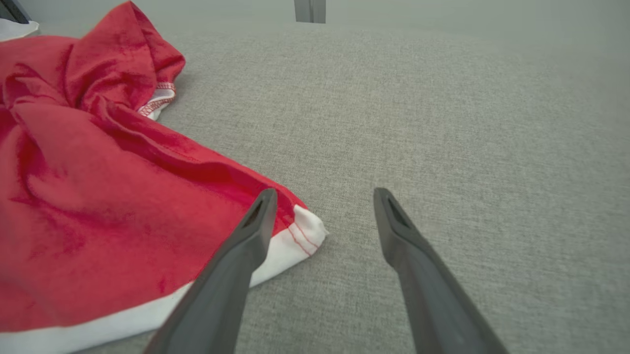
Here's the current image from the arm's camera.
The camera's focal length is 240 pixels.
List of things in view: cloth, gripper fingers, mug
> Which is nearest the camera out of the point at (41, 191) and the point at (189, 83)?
point at (41, 191)
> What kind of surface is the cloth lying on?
a grey, fabric-like surface
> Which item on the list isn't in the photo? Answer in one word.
mug
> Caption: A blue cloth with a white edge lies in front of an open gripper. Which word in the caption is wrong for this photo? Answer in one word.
blue
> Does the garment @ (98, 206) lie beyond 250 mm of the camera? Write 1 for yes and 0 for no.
0
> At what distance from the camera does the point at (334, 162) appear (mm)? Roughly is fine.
155
